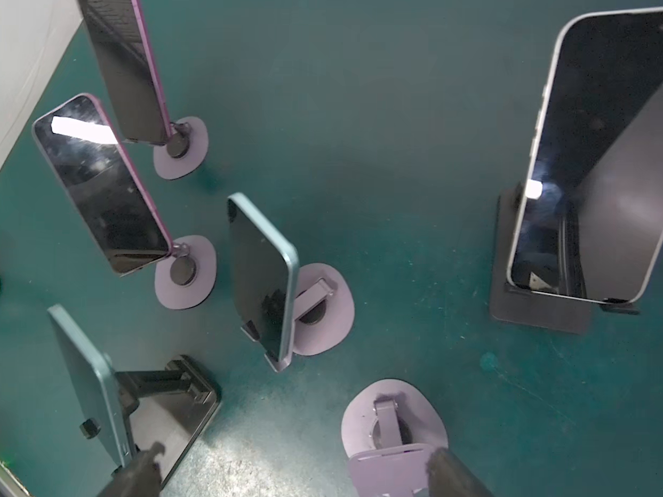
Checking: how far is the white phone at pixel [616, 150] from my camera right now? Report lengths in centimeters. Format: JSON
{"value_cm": 21.7}
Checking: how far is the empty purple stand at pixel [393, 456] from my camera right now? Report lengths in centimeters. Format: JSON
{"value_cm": 22.6}
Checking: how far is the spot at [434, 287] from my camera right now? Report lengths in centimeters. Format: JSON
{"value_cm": 33.9}
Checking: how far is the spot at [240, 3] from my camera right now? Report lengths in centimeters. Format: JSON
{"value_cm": 51.6}
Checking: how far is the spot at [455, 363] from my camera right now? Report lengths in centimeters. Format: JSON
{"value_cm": 31.6}
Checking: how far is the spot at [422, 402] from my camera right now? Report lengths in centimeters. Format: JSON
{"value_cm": 31.0}
